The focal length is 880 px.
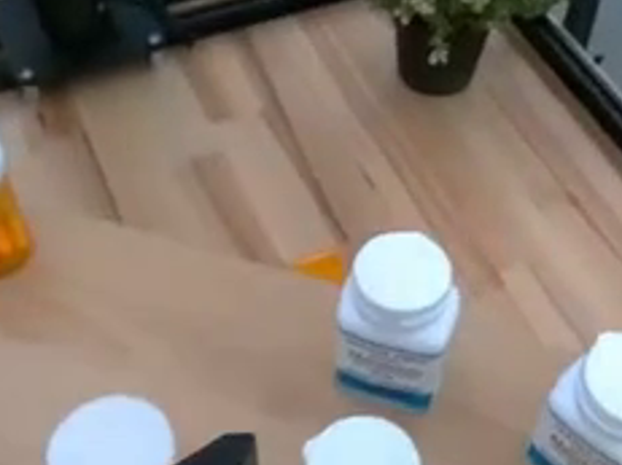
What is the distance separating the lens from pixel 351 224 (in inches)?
25.96

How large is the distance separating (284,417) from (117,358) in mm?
86

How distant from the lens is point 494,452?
1.262 feet

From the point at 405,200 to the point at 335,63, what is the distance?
16.4cm

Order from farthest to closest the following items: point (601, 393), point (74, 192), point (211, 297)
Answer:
point (74, 192)
point (211, 297)
point (601, 393)

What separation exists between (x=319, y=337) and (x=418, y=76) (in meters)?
0.368

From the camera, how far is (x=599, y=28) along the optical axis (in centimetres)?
213.7

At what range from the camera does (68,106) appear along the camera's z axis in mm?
739

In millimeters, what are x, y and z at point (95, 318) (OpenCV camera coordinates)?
(-104, 43, 434)

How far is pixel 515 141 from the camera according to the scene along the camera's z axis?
0.714 m

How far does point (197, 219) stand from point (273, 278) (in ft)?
0.745

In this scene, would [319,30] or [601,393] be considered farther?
[319,30]

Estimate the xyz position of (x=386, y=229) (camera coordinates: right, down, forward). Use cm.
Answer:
(5.8, -0.1, 65.5)

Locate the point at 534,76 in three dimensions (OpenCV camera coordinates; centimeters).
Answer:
(19.6, -13.5, 76.2)

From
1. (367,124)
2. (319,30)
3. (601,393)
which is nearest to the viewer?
(601,393)

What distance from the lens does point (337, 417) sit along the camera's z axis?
0.397m

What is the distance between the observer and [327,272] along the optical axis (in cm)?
58.7

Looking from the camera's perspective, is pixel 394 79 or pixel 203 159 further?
pixel 394 79

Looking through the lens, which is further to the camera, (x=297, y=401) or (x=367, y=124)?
(x=367, y=124)

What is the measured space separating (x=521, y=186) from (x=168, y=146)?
0.279 m

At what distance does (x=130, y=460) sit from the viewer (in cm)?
31.3

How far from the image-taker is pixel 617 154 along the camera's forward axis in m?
0.702

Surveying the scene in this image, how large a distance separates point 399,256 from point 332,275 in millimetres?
237
